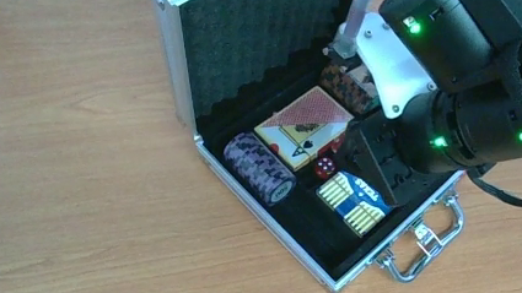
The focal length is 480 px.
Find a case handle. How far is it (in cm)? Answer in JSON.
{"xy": [431, 245], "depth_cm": 47.3}
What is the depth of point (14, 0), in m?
0.61
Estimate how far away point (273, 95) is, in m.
0.51
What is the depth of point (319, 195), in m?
0.48
